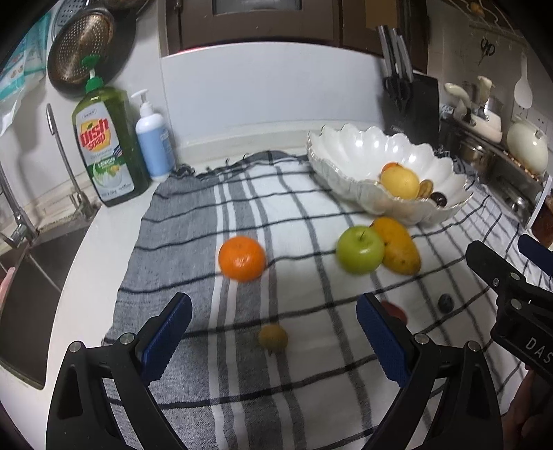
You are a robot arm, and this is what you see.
the pump bottle at (153, 142) camera depth: 31cm
the mango at (397, 250) depth: 19cm
farther target (the small yellow-brown fruit at (273, 338), the dish soap bottle at (105, 149)): the dish soap bottle
z offset point (187, 63) from the green apple at (359, 249): 10cm
straight-line distance the green apple at (359, 249) to the dish soap bottle at (105, 149): 40cm
